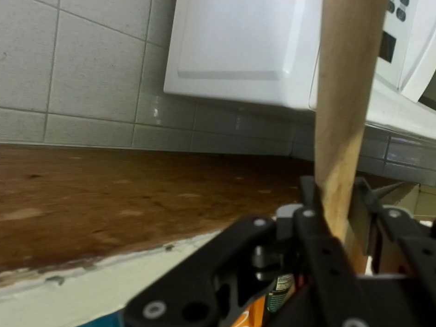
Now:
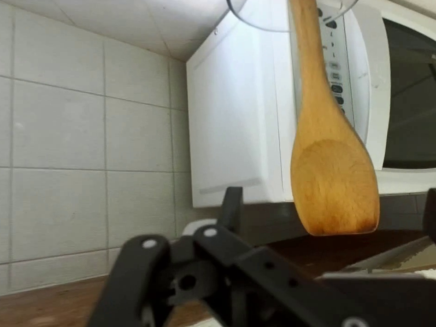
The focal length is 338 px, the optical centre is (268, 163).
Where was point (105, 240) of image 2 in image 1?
[44, 101]
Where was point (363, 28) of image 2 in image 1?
out of view
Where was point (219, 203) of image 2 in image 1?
[205, 94]
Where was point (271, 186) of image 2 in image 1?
[291, 87]
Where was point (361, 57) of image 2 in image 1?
out of view
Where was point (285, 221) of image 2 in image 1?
[253, 135]
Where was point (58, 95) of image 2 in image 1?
out of view
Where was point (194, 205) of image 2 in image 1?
[165, 89]
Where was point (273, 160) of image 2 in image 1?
[305, 53]
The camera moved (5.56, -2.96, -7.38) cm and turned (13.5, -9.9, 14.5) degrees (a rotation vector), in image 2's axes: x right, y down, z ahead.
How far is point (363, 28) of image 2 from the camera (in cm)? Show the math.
Match in image 1: out of view, so can't triangulate
Depth: about 36.1 cm
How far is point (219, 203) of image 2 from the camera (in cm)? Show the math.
Match in image 1: (205, 94)
Lens distortion: small
Without the rotation = (205, 94) rotated by (-13.5, 9.9, -14.5) degrees = (259, 185)
Shift in x = 259 - 219 = 40 px
Pixels from centre = 259 - 268 = -9 px
Depth = (focal length * move right - pixels from centre * move ahead) / shift = (338 * 5.56 - (-9) * (-7.38)) / 40 = (1879.28 - 66.42) / 40 = 1812.86 / 40 = 45.3 cm
